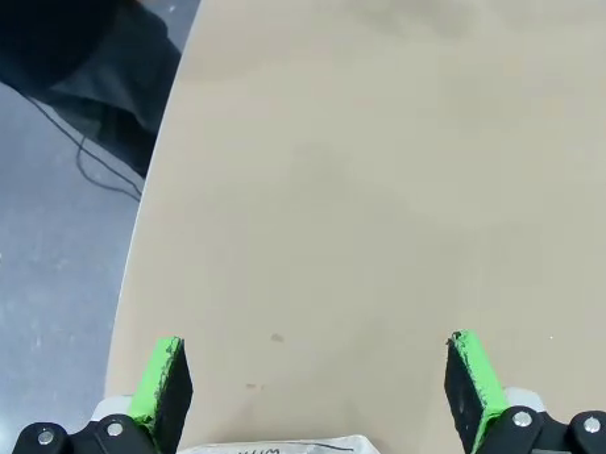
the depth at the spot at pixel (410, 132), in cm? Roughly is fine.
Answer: 51
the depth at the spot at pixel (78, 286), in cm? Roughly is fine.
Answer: 129
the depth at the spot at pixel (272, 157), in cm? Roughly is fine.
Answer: 51
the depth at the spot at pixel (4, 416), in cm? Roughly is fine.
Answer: 120
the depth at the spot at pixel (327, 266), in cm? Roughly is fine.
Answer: 48
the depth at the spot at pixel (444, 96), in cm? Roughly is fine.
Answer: 52
